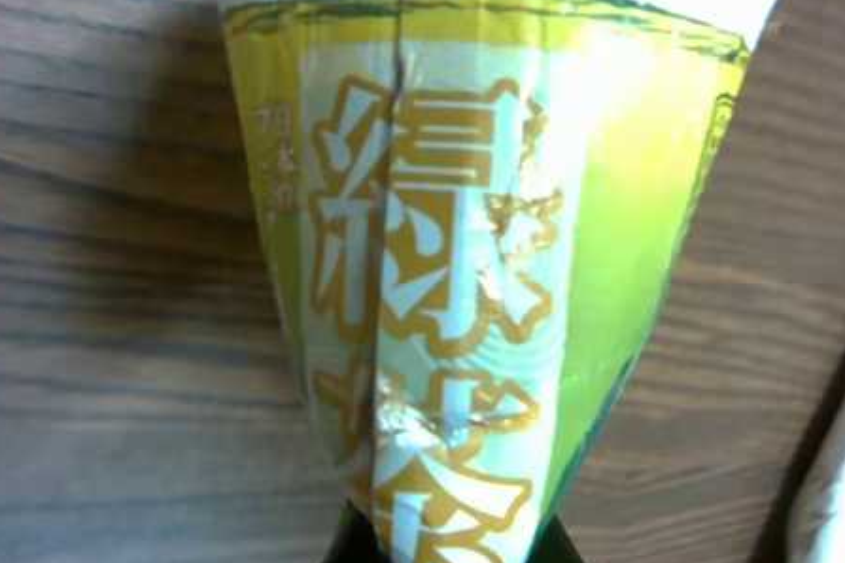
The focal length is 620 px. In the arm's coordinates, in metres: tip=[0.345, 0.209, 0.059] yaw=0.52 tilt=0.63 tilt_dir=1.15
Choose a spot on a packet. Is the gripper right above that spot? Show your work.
Packet: pixel (490, 65)
Spot straight below the gripper: (321, 382)
Error right in the image ~ -0.015 m (measured parallel to the ground, though from here the point appears right of the landing spot)
Error up in the image ~ 0.056 m
Image right, in the arm's axes = (cos(yaw), sin(yaw)) = (cos(0.52), sin(0.52)) = (0.868, 0.497)
Image up, in the arm's axes = (-sin(yaw), cos(yaw)) = (-0.497, 0.868)
Move = error right * image right + error up * image up = -0.015 * (0.868, 0.497) + 0.056 * (-0.497, 0.868) = (-0.041, 0.041) m
New position = tip + move = (0.345, 0.209) + (-0.041, 0.041) = (0.304, 0.250) m
Length of the move = sqrt((-0.041)**2 + 0.041**2) = 0.058 m
Lined up (within 0.02 m)? 0.058 >= 0.02, so no
